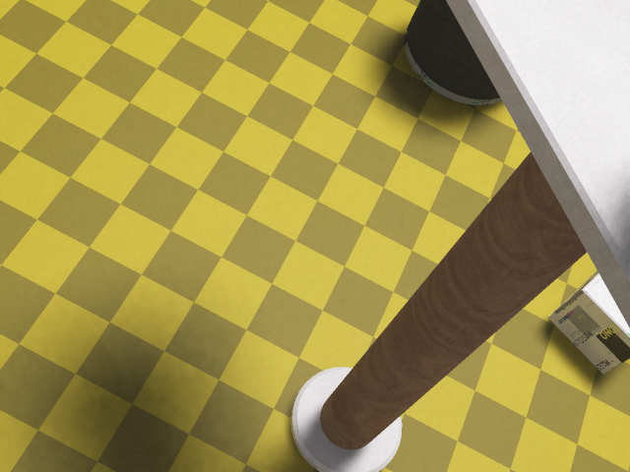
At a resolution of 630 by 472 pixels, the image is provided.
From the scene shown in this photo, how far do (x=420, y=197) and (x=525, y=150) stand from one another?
0.292 feet

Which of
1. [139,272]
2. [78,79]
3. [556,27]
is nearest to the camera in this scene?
[556,27]

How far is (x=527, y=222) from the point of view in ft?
0.707

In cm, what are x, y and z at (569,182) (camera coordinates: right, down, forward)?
(4.9, -1.0, 15.7)

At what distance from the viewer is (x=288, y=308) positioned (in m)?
0.436

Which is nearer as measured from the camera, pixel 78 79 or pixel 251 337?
pixel 251 337

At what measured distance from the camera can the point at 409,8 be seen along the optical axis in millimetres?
570

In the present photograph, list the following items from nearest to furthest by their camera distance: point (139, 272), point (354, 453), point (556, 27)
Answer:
1. point (556, 27)
2. point (354, 453)
3. point (139, 272)

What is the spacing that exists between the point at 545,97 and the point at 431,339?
0.133 meters

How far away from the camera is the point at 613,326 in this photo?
43.6cm

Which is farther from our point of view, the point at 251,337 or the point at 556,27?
the point at 251,337

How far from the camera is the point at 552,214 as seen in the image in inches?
8.16

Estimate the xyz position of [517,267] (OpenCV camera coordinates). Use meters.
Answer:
(0.057, 0.009, 0.229)

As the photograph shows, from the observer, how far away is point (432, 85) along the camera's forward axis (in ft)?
1.730

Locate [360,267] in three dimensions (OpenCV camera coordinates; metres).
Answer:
(0.026, 0.018, 0.458)

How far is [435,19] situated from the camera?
0.497 metres

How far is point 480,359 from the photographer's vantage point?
449mm

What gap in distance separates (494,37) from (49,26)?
0.383 metres

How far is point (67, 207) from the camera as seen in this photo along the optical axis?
433 millimetres

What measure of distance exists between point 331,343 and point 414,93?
190 mm

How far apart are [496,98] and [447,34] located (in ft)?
0.205

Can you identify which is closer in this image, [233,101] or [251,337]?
[251,337]

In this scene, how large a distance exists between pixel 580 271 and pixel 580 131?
13.85 inches
